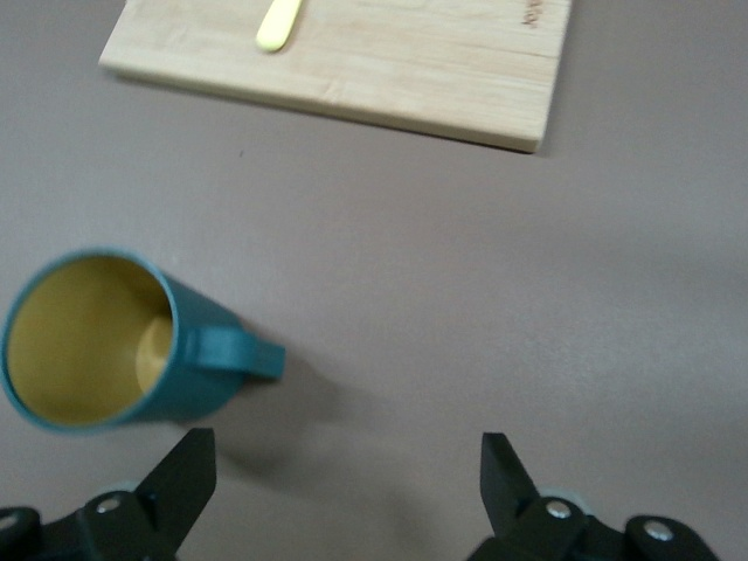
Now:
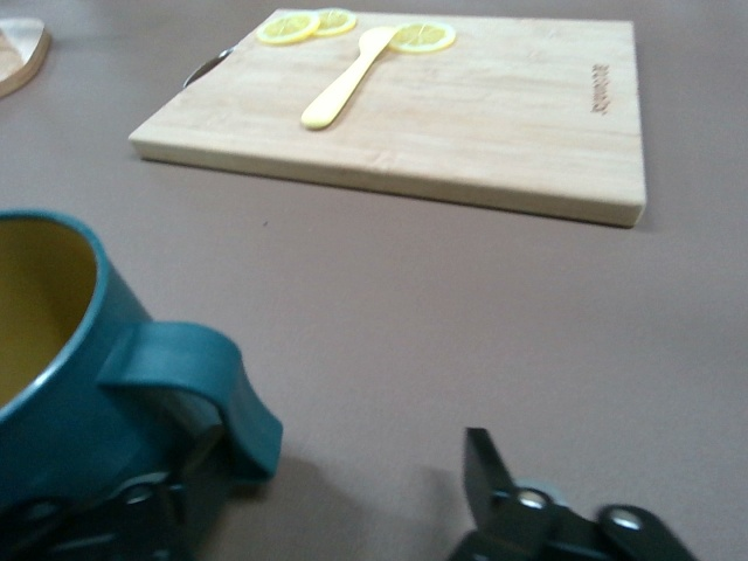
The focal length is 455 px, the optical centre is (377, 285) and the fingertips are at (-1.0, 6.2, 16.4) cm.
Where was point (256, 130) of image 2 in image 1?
[217, 51]
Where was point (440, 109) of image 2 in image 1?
[385, 20]
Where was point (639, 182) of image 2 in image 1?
[542, 116]
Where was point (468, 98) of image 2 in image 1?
[412, 5]
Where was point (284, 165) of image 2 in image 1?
[248, 94]
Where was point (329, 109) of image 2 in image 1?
[281, 28]
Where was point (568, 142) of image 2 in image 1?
[494, 66]
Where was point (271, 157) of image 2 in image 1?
[236, 86]
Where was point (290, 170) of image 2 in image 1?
[253, 97]
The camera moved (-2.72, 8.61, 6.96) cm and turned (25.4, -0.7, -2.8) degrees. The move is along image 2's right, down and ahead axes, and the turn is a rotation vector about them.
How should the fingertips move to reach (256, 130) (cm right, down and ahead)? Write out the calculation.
Same point in image 1: (217, 51)
Lens distortion: small
Corrected for the turn = (217, 51) rotated by (-25.4, 0.7, 2.8) degrees = (247, 265)
Shift in y = 265 - 130 = 135 px
Pixels from centre = 265 - 285 = -20 px
Depth = (focal length * move down - pixels from centre * move ahead) / shift = (455 * 8.61 - (-20) * 6.96) / 135 = (3917.55 - (-139.2)) / 135 = 4056.75 / 135 = 30.1 cm
Right of the camera: about -8.1 cm
Down from the camera: about -10.4 cm
From the fingertips = (right, down, depth) - fingertips = (-8.1, -10.4, 30.1) - (-1.0, 6.2, 16.4) = (-7.1, -16.6, 13.7) cm
Would the fingertips close on that exact spot? no
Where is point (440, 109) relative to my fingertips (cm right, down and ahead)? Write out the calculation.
Same point in image 1: (385, 20)
Lens distortion: small
Corrected for the turn = (385, 20) rotated by (-25.4, 0.7, 2.8) degrees = (396, 247)
Shift in y = 247 - 109 = 138 px
Pixels from centre = 247 - 285 = -38 px
Depth = (focal length * move down - pixels from centre * move ahead) / shift = (455 * 8.61 - (-38) * 6.96) / 138 = (3917.55 - (-264.48)) / 138 = 4182.03 / 138 = 30.3 cm
Right of the camera = (x - centre x) * depth / focal length = (440 - 377) * 30.3 / 455 = 4.2 cm
Down from the camera = (y - centre y) * depth / focal length = (109 - 285) * 30.3 / 455 = -11.7 cm
From the fingertips = (right, down, depth) - fingertips = (4.2, -11.7, 30.3) - (-1.0, 6.2, 16.4) = (5.2, -17.9, 13.9) cm
Would the fingertips close on that exact spot? no
